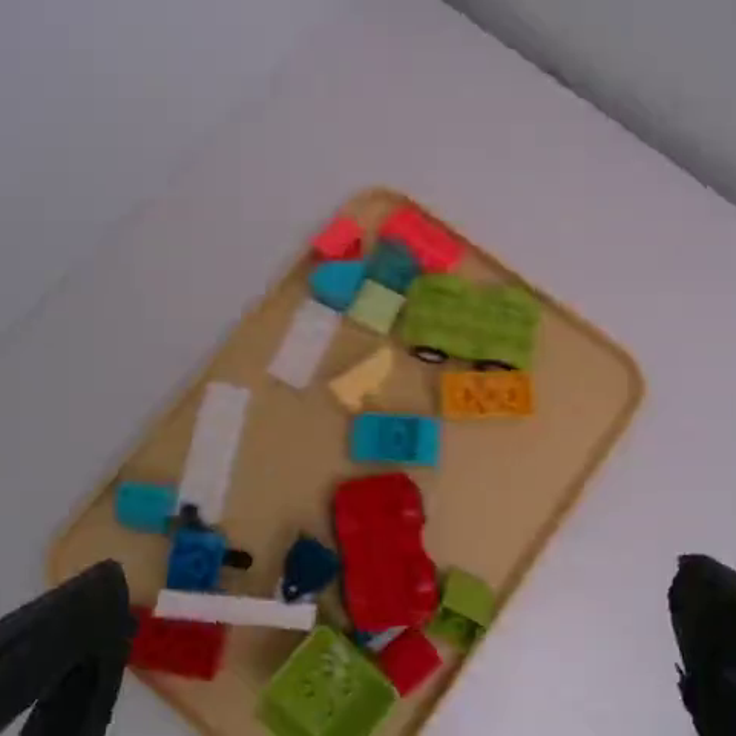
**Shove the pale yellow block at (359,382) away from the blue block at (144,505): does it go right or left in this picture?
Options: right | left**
right

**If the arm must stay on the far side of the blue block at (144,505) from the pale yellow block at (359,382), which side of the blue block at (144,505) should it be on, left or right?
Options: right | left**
left

